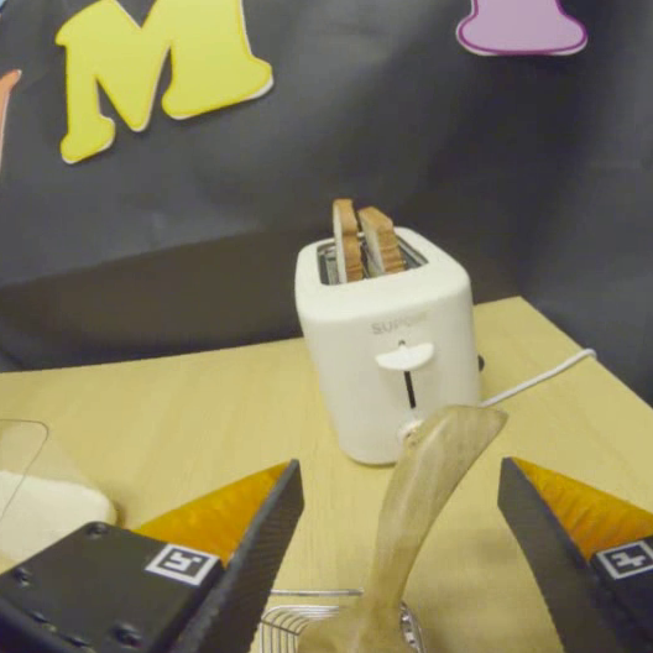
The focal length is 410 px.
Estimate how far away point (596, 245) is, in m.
0.47
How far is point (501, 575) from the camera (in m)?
0.20
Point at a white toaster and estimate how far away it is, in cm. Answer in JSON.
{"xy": [390, 323], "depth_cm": 25.0}
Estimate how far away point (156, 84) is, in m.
0.37
